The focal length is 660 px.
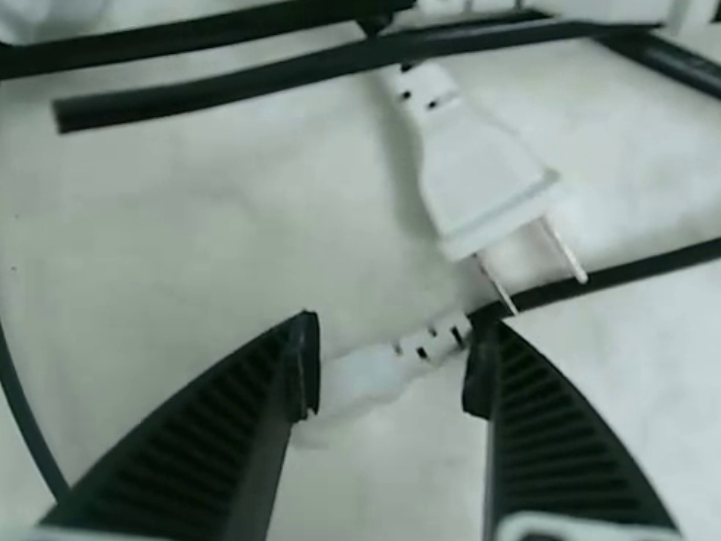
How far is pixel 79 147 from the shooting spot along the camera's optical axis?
0.130m

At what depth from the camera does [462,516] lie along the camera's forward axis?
14.4cm

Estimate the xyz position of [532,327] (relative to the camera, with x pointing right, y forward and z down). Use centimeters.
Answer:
(3.2, 12.5, 1.1)

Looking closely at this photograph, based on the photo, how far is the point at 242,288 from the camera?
0.134 m

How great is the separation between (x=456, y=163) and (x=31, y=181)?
0.087 m

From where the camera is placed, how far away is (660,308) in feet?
0.391

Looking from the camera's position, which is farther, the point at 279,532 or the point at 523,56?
the point at 279,532

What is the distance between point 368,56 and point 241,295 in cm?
5.7

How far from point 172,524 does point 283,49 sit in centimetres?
7.7

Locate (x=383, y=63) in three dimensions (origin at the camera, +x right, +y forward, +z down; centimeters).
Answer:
(0.3, 10.1, -3.2)

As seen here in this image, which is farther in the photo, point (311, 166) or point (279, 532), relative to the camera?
point (279, 532)

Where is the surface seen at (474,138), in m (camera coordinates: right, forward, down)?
(0.018, 0.107, -0.021)

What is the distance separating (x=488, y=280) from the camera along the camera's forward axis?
123mm

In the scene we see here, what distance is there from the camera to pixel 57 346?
0.149 m

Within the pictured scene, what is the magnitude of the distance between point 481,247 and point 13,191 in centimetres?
9.6

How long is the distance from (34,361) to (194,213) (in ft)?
0.188

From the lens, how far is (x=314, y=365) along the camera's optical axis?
129mm

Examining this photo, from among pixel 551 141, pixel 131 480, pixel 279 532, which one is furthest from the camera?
pixel 279 532

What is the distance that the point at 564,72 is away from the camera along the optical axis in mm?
108

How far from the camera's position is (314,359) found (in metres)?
0.129

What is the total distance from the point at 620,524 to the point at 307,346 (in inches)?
2.45

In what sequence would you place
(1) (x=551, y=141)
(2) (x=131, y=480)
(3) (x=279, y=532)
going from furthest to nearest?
(3) (x=279, y=532) > (1) (x=551, y=141) > (2) (x=131, y=480)

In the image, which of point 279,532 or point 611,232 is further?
point 279,532
